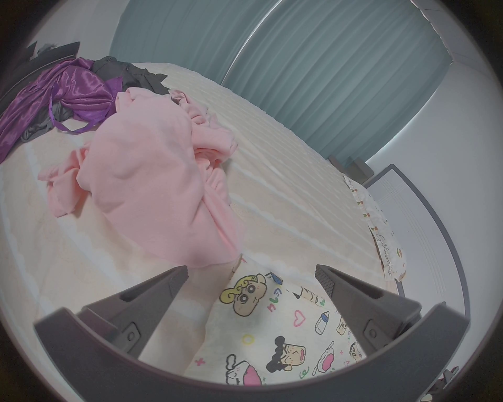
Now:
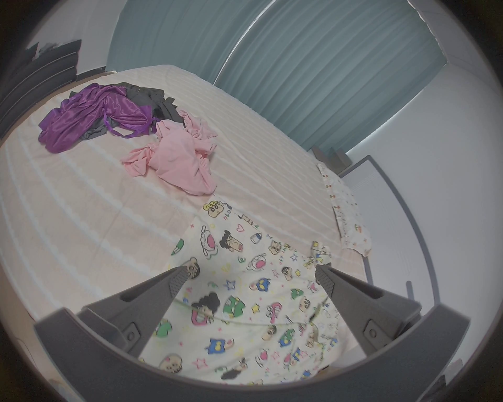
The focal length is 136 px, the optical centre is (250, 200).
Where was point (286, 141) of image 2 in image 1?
[308, 149]
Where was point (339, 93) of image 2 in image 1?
[357, 96]
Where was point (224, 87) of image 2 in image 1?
[232, 88]
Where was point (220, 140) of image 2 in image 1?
[238, 141]
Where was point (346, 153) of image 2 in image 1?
[366, 162]
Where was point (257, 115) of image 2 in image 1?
[272, 119]
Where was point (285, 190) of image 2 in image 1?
[332, 218]
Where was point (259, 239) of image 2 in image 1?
[327, 323]
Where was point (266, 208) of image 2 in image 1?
[323, 257]
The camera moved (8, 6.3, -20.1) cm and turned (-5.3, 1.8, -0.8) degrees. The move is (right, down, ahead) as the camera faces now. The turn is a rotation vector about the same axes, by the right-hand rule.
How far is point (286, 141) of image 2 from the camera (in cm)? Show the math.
Same point in image 1: (308, 149)
Lens distortion: too large to triangulate
Depth: about 99.5 cm
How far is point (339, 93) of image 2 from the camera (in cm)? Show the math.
Same point in image 1: (357, 96)
Lens distortion: too large to triangulate
Depth: about 96.6 cm
